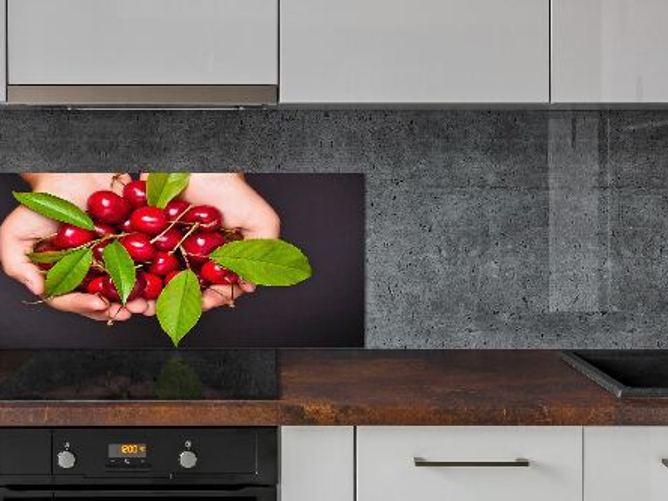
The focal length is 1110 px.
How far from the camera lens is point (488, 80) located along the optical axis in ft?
6.87

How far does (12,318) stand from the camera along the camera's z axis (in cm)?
240

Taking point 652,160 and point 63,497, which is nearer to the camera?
point 63,497

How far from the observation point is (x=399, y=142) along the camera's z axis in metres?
2.44

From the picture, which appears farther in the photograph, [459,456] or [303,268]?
[303,268]

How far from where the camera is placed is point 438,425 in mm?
1807

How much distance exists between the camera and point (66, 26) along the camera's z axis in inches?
80.6

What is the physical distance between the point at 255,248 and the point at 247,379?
0.44 metres

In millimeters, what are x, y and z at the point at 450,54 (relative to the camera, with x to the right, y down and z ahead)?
(216, -364, 2087)

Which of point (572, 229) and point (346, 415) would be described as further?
point (572, 229)

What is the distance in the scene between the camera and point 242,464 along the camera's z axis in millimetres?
1800

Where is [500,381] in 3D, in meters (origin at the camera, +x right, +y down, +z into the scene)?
(0.30, 0.24, 2.04)

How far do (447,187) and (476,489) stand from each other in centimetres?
81

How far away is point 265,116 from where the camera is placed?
7.94 feet

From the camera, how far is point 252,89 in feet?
6.81

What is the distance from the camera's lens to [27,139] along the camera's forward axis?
2.39m

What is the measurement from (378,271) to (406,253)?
0.24 feet

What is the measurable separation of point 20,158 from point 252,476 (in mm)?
985

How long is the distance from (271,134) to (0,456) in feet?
3.15

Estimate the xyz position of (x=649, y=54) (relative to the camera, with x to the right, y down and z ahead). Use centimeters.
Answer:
(59, -36, 211)

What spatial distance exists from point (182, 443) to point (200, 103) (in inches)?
25.6
